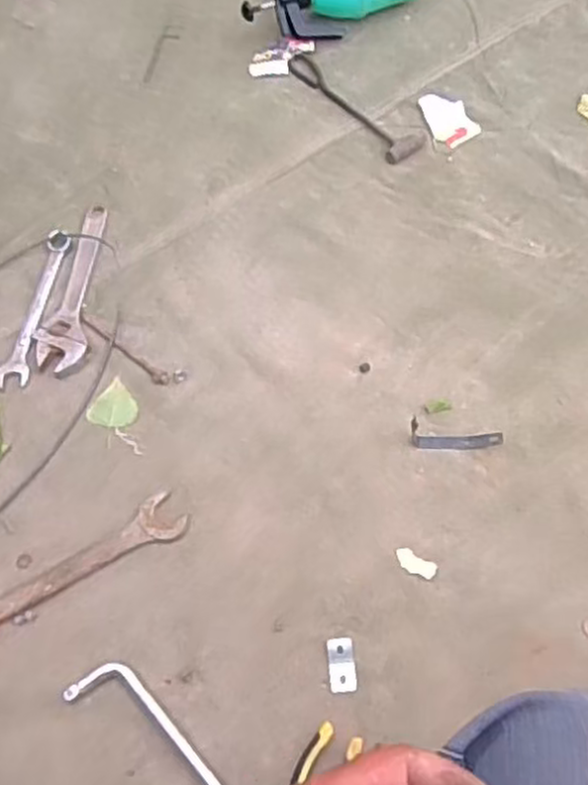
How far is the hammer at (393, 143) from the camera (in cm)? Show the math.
Edges: (288, 63), (416, 153)
Real size parallel to the image plane ≈ 24.8 cm
Apparent size = √((416 − 288)² + (153 − 63)²) = 156 px
Focal length ≈ 730 px
Distance = focal length × real size / apparent size = 730 × 24.8 / 156 = 116.1 cm
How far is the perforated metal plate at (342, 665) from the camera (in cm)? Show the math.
Edges: (339, 637), (344, 693)
Real size parallel to the image plane ≈ 5.9 cm
Apparent size = √((344 − 339)² + (693 − 637)²) = 56 px
Distance = focal length × real size / apparent size = 730 × 5.9 / 56 = 76.9 cm
